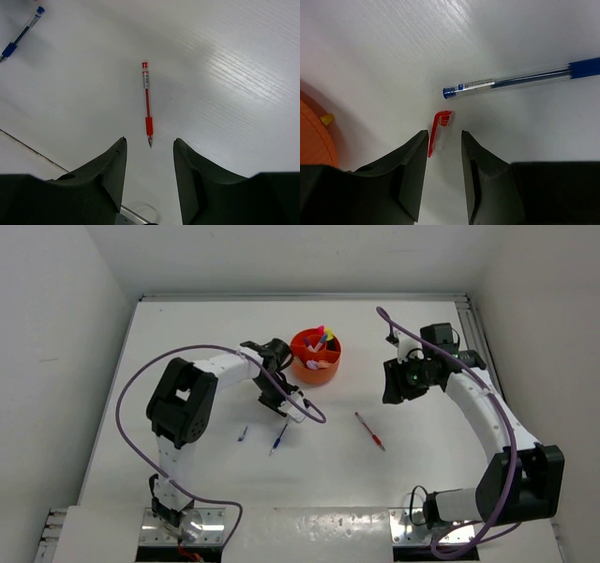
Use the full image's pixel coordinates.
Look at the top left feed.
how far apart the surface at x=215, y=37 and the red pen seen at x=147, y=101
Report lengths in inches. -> 5.1 inches
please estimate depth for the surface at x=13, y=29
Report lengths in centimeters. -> Roughly 30.5 centimeters.
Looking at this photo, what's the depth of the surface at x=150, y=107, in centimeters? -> The camera is 29.1 centimeters from the surface at x=150, y=107.
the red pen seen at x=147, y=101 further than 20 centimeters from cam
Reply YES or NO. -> YES
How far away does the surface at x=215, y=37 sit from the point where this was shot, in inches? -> Close to 9.5 inches.
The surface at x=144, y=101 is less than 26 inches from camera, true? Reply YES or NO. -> YES
